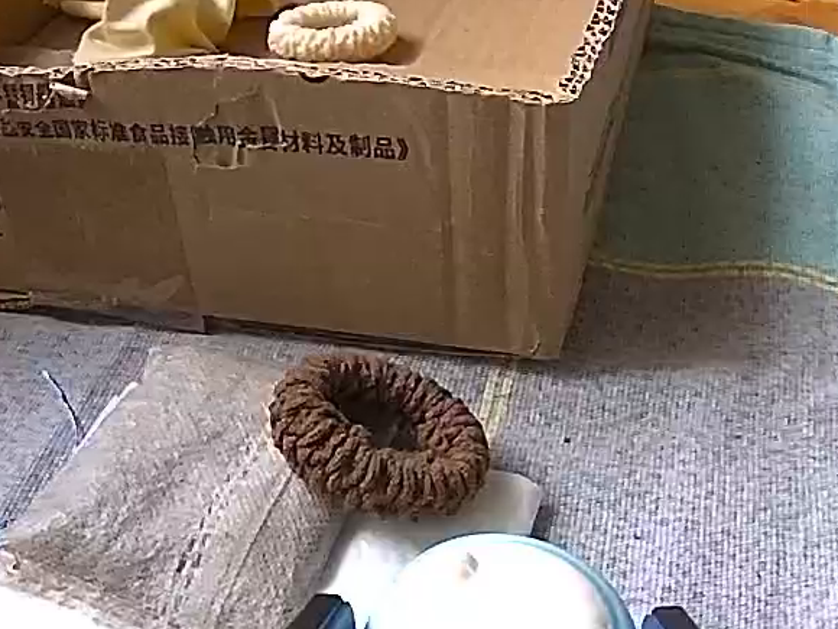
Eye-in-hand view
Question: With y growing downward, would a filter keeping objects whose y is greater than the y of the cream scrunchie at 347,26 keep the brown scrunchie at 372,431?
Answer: yes

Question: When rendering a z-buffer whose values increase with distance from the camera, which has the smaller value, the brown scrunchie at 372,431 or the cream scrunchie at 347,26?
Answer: the brown scrunchie

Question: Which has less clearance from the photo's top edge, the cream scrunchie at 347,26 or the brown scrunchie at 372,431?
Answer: the cream scrunchie

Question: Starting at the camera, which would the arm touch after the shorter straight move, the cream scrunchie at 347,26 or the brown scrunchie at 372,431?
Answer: the brown scrunchie

